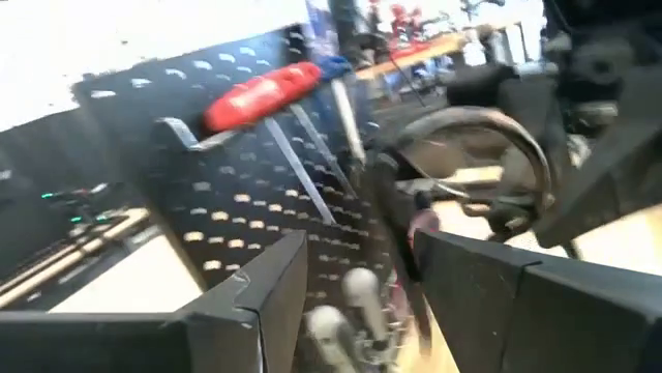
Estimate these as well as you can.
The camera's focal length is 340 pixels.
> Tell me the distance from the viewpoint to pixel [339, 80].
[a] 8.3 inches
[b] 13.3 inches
b
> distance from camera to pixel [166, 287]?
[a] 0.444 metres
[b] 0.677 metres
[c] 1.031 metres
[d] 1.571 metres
c
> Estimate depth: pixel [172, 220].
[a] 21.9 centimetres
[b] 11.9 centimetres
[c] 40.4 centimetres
a
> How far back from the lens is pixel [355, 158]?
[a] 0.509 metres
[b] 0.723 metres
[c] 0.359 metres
c
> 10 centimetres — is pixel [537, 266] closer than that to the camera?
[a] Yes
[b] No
a
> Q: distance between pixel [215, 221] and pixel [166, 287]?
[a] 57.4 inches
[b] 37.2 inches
b
